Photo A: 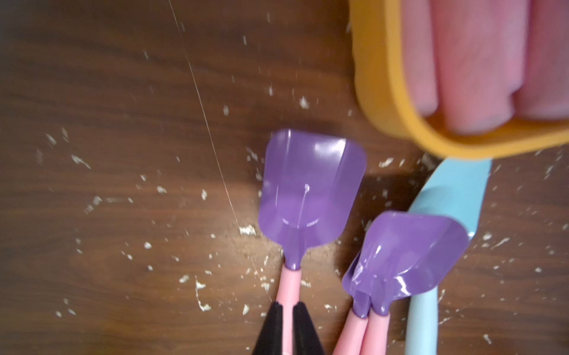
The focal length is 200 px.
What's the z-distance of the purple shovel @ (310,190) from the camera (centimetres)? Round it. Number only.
16

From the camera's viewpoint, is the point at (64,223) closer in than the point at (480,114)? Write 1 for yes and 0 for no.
0

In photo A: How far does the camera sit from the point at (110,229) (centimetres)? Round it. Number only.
16

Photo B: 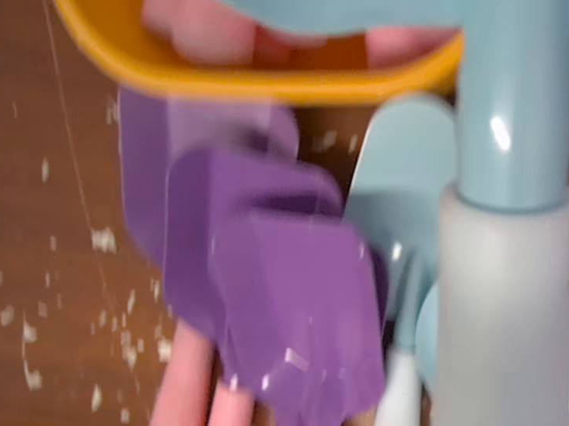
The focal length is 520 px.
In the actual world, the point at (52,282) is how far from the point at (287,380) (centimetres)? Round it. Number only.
15

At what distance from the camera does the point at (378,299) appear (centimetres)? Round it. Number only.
23

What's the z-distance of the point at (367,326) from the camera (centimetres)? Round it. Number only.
22

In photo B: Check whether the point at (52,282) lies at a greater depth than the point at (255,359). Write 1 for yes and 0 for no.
1

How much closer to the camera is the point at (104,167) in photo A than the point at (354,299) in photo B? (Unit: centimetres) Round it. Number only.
7

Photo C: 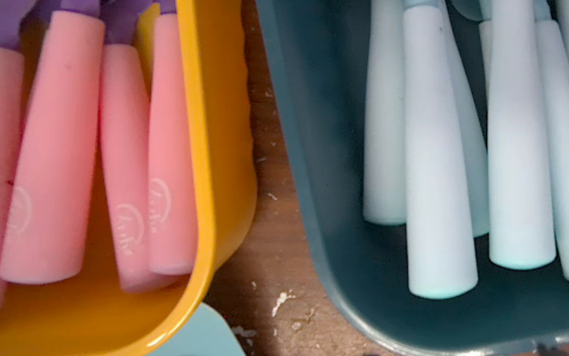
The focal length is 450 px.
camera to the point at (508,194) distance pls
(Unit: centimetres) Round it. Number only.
16

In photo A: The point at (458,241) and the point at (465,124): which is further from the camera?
point at (458,241)

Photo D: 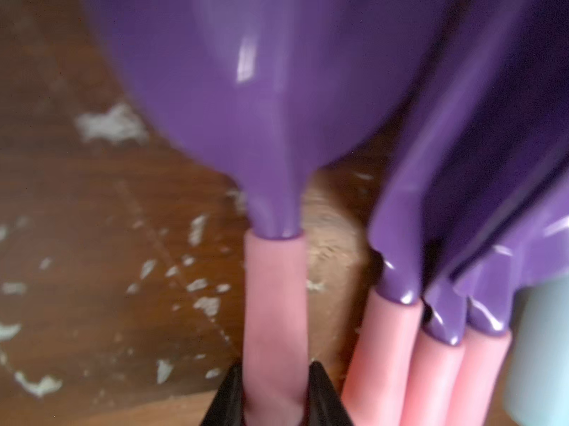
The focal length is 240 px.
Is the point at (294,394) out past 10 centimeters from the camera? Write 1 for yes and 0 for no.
0

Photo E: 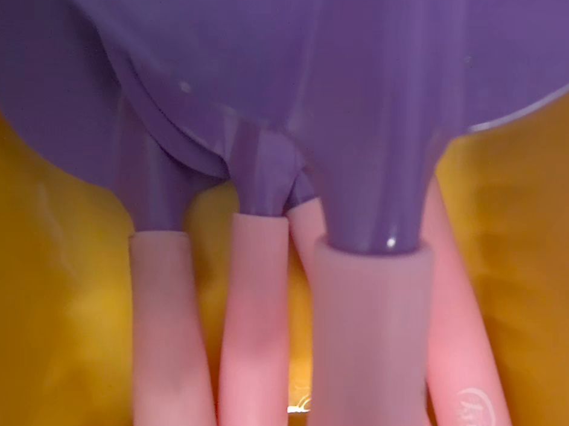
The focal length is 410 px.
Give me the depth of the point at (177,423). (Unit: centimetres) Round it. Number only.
12

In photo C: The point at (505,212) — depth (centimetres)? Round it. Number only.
16

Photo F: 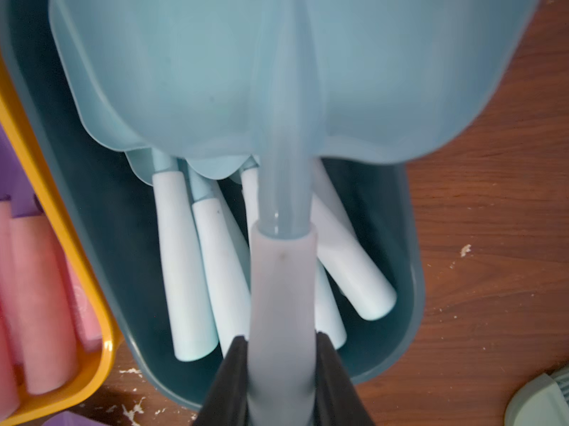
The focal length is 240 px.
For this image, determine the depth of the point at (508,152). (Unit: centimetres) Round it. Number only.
20

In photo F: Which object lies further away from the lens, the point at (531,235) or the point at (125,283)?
point at (531,235)

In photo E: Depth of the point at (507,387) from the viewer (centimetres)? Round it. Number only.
13

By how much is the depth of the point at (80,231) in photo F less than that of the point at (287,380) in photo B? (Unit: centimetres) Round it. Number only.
12

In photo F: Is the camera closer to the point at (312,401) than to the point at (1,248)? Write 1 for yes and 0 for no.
1

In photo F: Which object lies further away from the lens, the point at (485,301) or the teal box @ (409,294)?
point at (485,301)

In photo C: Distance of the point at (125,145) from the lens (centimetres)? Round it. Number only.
23

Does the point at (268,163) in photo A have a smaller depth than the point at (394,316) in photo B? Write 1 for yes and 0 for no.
1

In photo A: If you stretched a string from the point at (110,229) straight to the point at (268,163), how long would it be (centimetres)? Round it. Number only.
14

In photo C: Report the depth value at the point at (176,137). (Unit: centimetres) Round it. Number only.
21

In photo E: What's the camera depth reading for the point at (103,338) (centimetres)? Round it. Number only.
14

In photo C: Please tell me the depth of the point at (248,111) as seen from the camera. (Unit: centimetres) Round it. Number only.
24

